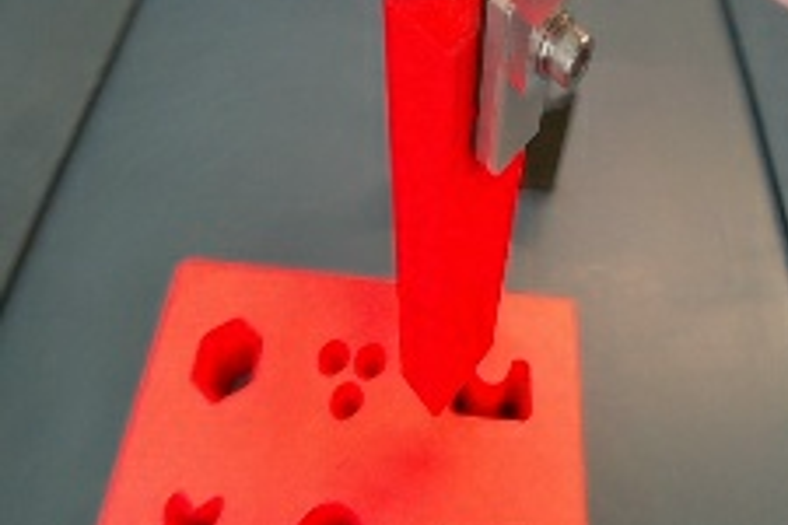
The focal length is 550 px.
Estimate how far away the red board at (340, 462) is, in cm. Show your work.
True size ≈ 22.6 cm
Endpoints: (120, 462), (579, 462)
Size in the image = 579 - 120 = 459 px
Depth = focal length × true size / size in the image = 550 × 22.6 / 459 = 27.1 cm
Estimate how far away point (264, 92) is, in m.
0.443
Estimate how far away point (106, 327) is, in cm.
35.0
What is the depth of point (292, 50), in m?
0.465
